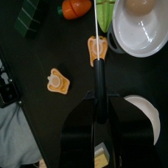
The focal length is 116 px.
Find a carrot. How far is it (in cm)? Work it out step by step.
Location: (77, 8)
Edges: (62, 10), (91, 4)
Span in pixels = √((91 - 62)² + (10 - 4)²) = 30 px
Real span ≈ 7.0 cm
Depth = focal length × real span / span in pixels = 116 × 7.0 / 30 = 27.1 cm
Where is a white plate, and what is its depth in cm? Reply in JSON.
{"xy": [152, 114], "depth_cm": 26.7}
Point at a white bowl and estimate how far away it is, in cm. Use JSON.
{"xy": [146, 21], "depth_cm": 27.1}
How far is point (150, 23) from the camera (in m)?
0.27
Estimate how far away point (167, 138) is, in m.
0.29
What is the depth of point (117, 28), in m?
0.26
